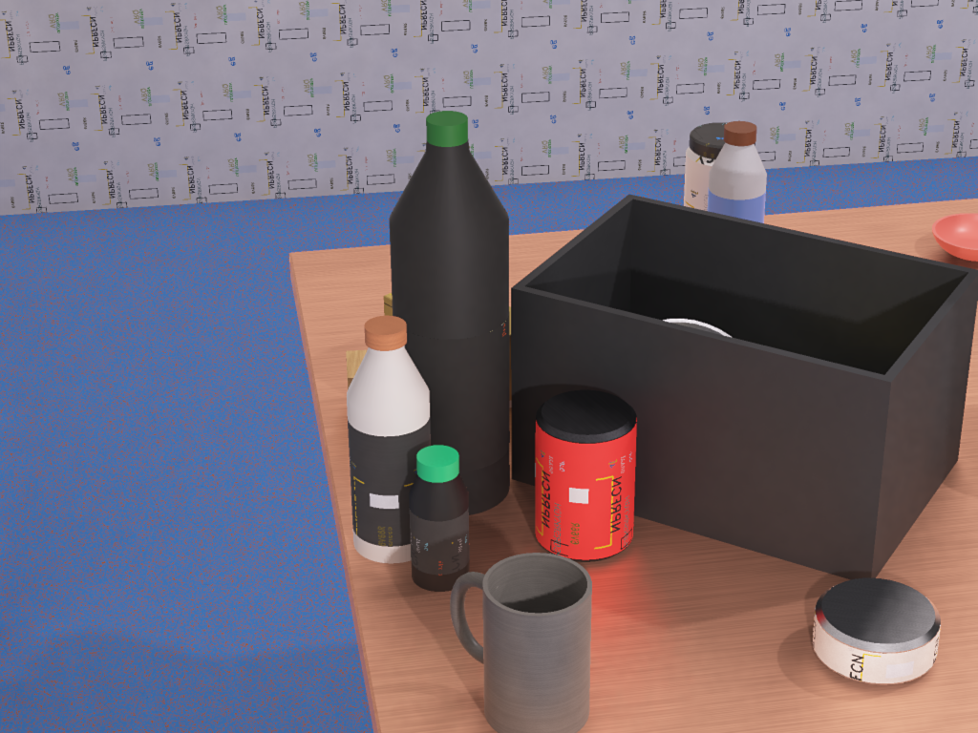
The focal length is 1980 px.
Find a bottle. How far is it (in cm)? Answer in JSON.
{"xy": [385, 441], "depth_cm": 142.2}
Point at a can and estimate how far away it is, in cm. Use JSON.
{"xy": [876, 631], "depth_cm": 133.6}
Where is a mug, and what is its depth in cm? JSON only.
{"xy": [531, 645], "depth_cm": 125.3}
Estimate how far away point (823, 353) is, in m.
1.607
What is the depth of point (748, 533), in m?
1.479
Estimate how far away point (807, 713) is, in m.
1.316
